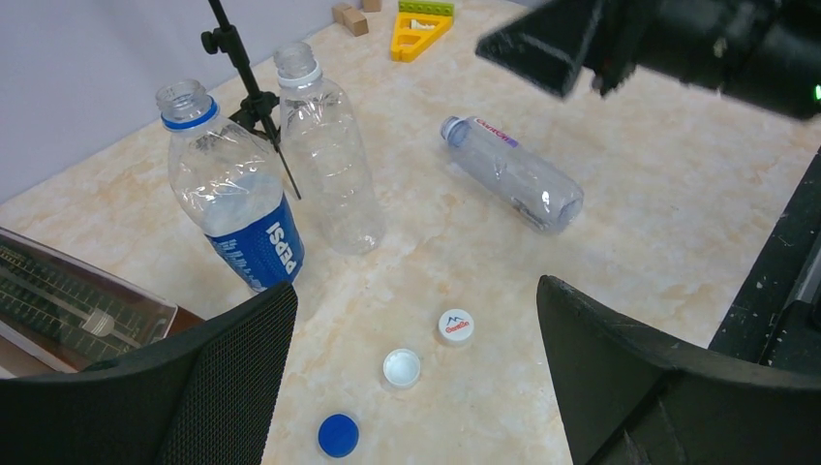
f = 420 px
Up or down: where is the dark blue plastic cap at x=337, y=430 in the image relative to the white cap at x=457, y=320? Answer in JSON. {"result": "down"}
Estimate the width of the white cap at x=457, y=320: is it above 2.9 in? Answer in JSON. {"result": false}
